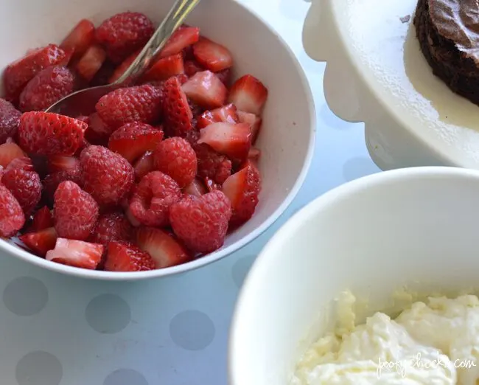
Question: Tell me which of the surface at [404, 312] and the whole raspberry seen at [130, 105] sits nearer to the lens.
Answer: the surface at [404, 312]

Question: Estimate the camera's range to the strawberry slice with white center seen at [243, 192].
Answer: 37.2 cm

Question: Using depth, how far is the sliced strawberry seen at [50, 133] from the surface at [1, 23]?
Answer: 6.7 cm

Question: What depth does the camera see the sliced strawberry seen at [50, 133] at?
Answer: 36.7 cm

Question: Would you say the surface at [248, 83] sits under 60 cm away from the camera? (yes/no)
Answer: yes

